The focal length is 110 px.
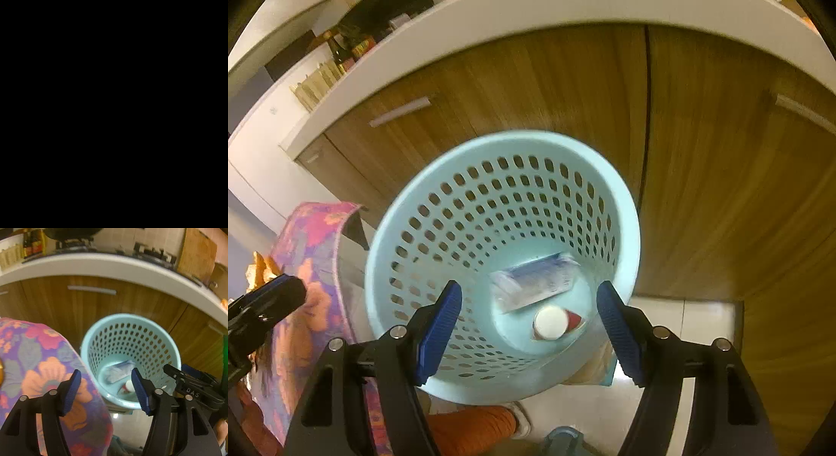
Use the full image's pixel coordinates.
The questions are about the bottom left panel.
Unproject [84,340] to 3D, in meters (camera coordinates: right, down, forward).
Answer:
(-0.071, -0.005, 0.257)

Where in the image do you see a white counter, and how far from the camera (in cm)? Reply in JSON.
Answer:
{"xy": [89, 264], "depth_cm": 21.1}

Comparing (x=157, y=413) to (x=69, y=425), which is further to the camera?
(x=69, y=425)

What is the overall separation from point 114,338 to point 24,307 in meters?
0.45

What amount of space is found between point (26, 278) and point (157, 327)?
0.48 m

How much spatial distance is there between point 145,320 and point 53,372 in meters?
0.30

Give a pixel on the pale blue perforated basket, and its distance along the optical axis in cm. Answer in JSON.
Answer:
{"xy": [175, 354], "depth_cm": 28.0}

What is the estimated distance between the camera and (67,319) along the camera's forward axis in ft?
1.32

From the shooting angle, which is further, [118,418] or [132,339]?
[118,418]

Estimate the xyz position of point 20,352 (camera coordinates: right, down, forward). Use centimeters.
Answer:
(-17.5, 1.9, 14.5)

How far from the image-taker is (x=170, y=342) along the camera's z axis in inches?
11.94

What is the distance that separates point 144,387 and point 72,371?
0.370 ft

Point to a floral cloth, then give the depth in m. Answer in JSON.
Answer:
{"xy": [45, 368], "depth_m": 0.141}

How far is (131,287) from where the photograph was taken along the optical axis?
27.0cm

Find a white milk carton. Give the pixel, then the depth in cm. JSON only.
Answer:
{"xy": [119, 371], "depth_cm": 46.2}

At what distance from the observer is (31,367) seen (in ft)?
0.45

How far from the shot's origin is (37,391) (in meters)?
0.12

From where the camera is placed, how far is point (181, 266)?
1.688 ft

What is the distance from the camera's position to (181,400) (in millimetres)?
65

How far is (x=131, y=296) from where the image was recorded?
0.29 m

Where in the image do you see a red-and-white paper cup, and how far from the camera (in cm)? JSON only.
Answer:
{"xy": [128, 386], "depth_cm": 38.0}
